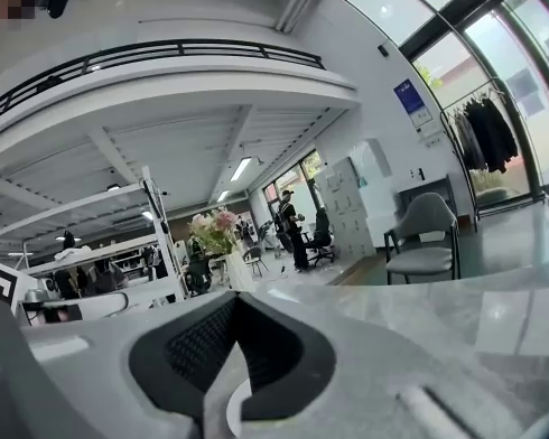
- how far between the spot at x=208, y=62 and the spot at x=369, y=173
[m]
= 2.71
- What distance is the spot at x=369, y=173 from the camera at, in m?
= 2.62
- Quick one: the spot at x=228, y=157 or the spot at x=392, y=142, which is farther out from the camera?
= spot at x=228, y=157
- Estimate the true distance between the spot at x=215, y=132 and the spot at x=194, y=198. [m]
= 2.39
